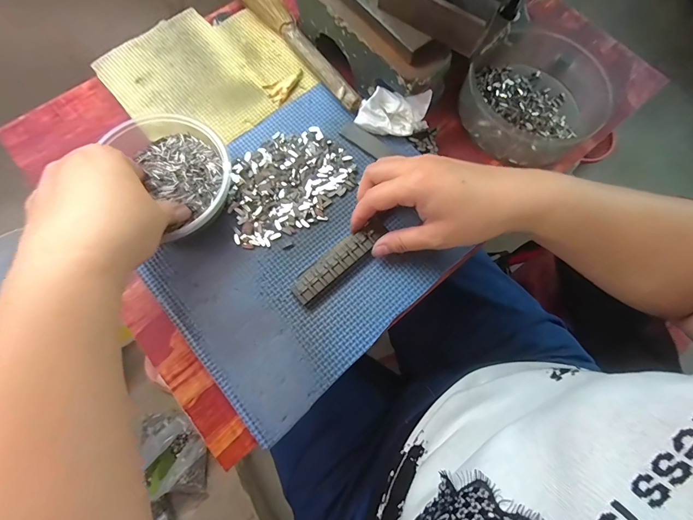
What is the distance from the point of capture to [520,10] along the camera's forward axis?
38.4cm

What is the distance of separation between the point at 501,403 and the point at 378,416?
200 millimetres

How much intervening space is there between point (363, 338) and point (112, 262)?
18.7cm

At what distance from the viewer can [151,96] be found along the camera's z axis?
1.151ft

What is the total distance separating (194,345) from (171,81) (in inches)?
10.82

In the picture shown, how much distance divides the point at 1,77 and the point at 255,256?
481mm

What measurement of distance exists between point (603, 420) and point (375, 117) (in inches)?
11.51

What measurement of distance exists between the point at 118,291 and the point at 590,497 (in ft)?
0.870

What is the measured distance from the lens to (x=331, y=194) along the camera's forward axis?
12.71 inches

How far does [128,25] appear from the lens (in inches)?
19.72

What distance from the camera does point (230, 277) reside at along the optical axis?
0.986ft

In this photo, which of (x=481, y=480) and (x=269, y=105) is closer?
(x=481, y=480)

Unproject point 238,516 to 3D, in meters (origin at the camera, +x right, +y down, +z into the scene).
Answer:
(-0.260, 0.617, 0.821)

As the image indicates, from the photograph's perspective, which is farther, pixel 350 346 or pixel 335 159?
pixel 335 159

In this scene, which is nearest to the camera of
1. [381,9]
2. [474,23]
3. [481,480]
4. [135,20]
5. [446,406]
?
[481,480]

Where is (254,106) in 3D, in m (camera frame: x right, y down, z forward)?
(-0.095, -0.157, 0.351)

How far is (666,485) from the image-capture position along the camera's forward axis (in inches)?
6.60

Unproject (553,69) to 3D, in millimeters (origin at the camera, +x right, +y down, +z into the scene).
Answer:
(232, -214, 384)

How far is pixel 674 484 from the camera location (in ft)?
0.547

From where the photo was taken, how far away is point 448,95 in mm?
368

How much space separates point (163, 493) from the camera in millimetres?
787

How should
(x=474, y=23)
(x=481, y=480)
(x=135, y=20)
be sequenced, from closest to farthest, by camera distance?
(x=481, y=480) → (x=474, y=23) → (x=135, y=20)

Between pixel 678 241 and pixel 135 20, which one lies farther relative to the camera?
pixel 135 20
